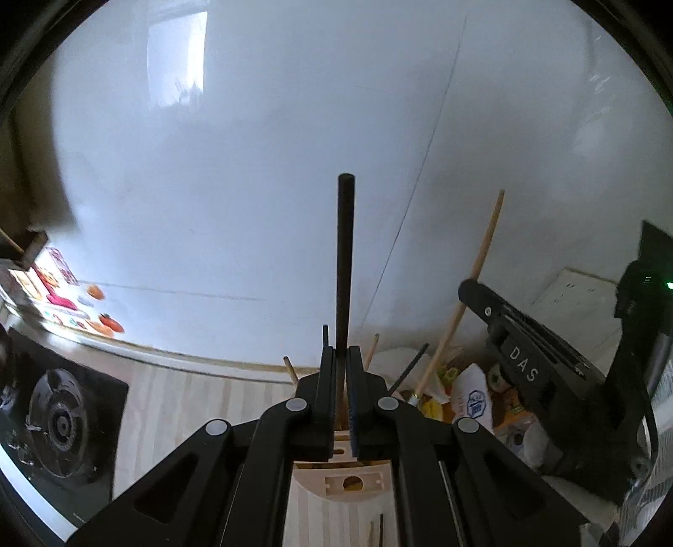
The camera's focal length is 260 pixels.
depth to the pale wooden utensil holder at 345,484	0.186 meters
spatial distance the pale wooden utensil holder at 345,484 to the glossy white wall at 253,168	0.279 meters
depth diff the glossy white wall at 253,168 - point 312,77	0.045 meters
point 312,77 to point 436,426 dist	0.185 meters
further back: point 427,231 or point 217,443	Point 427,231
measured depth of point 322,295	0.276 meters
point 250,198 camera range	0.189 meters
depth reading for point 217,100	0.129 meters
